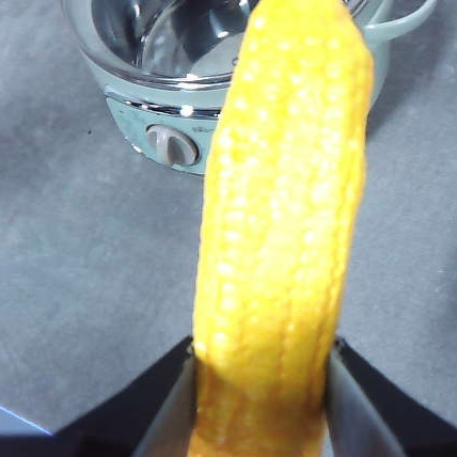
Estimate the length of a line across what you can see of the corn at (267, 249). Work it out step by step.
Physical size: about 3.5 cm
Edge pixels: (199, 244), (348, 257)
Apparent size = sqrt((348 - 199)^2 + (257 - 244)^2) = 150 px
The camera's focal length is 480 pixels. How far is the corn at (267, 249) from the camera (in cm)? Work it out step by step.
Distance = focal length * physical size / apparent size = 480 * 3.5 / 150 = 11.2 cm
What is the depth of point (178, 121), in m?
0.327
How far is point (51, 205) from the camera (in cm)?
45.0
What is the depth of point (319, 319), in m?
0.113
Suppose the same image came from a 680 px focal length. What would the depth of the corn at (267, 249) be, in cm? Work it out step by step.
Distance = focal length * physical size / apparent size = 680 * 3.5 / 150 = 15.9 cm
